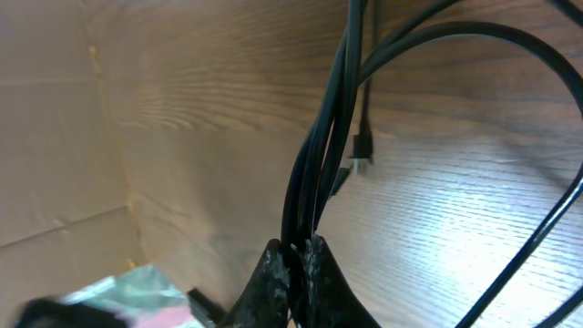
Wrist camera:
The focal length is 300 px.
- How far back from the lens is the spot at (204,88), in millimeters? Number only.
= 438
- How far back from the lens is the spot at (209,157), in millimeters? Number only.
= 481
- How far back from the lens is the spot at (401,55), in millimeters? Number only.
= 223
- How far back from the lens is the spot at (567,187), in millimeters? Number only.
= 173
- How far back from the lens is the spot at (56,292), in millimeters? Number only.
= 821
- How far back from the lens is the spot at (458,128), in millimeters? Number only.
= 207
